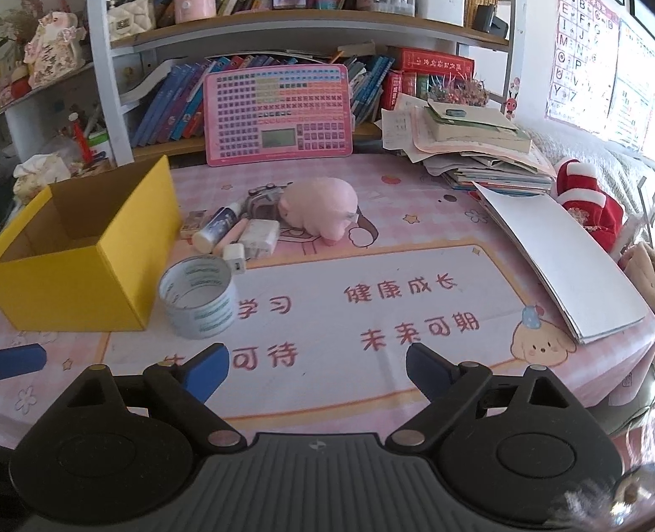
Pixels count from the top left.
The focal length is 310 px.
Input: Quick one: depth of the spot at [549, 88]? (in m) A rough figure will do.
Output: about 0.84 metres
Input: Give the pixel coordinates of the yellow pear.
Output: not in view
Input: The spot at [404, 353] and the spot at [336, 43]: distance? (in m) A rough figure will do.
Output: about 0.80 metres
Input: Find a white tube. Give the pixel, then the depth in m.
Output: [215, 229], 0.39 metres
Input: Say the depth of the pink keyboard toy. (in m) A rough figure will do.
Output: about 0.60 metres
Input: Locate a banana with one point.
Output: can't see any banana
